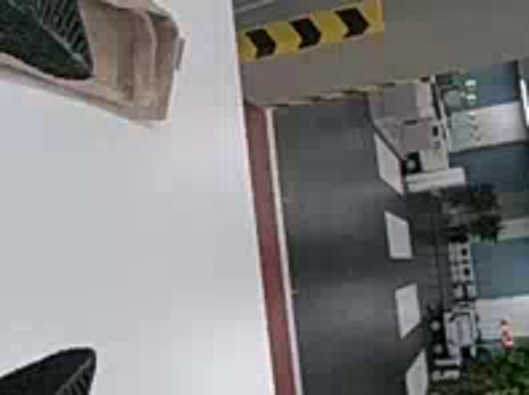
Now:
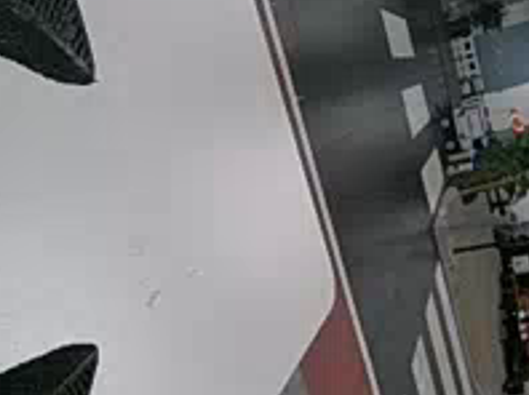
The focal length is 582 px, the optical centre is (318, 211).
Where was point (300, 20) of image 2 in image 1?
[307, 214]
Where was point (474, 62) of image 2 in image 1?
[469, 268]
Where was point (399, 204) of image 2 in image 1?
out of view
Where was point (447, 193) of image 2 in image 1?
out of view
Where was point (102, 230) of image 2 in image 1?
out of view
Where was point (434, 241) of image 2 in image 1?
out of view
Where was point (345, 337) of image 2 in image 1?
out of view
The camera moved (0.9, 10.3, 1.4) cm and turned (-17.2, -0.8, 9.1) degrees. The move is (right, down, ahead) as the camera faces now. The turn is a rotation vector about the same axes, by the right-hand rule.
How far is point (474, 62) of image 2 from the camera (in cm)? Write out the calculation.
Same point in image 1: (469, 268)
Lens distortion: small
Corrected for the turn = (469, 268) rotated by (17.2, 0.8, -9.1) degrees = (474, 66)
Disparity in y = 66 − 62 = 4 px, too small to triangulate
Estimated depth ≈ 1382.0 cm
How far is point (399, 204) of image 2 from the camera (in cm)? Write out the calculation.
Same point in image 1: out of view, so can't triangulate
Estimated depth ≈ 530.5 cm
